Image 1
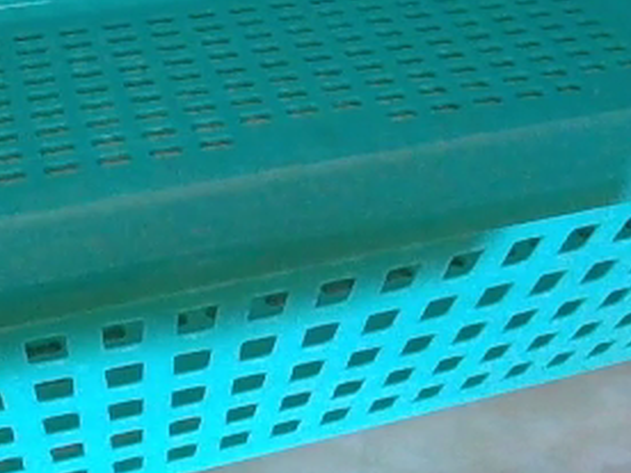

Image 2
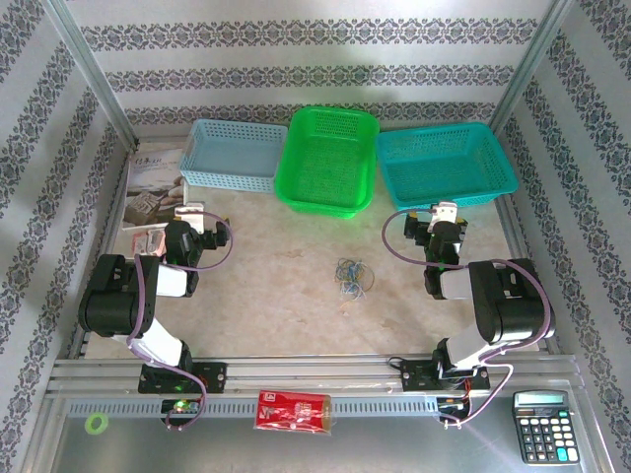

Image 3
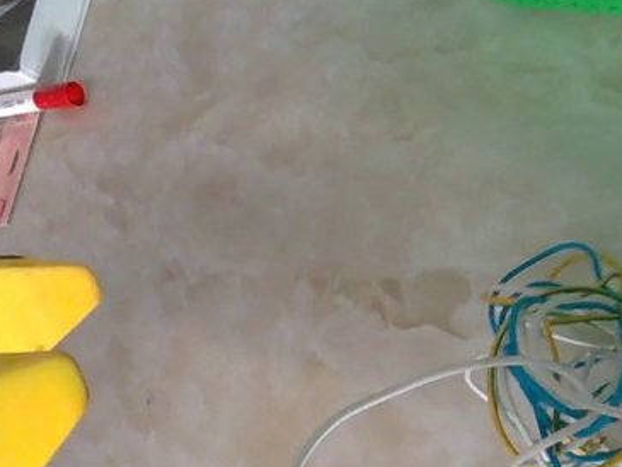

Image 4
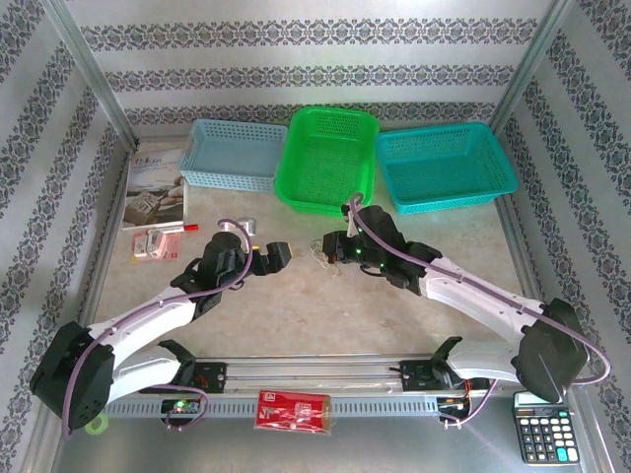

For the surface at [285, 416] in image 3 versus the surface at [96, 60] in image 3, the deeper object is the surface at [96, 60] in image 3.
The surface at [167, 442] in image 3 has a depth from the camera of thirty-two centimetres.
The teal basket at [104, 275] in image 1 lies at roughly nine centimetres from the camera.
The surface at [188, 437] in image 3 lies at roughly thirty-two centimetres from the camera.
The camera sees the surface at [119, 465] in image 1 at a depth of sixteen centimetres.
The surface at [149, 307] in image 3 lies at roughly thirty-six centimetres from the camera.
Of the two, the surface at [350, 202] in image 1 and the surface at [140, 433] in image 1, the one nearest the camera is the surface at [350, 202] in image 1.
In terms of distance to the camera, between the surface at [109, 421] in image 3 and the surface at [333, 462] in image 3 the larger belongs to the surface at [109, 421] in image 3.
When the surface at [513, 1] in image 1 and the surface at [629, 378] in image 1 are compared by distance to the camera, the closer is the surface at [629, 378] in image 1.
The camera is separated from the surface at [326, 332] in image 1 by fourteen centimetres.
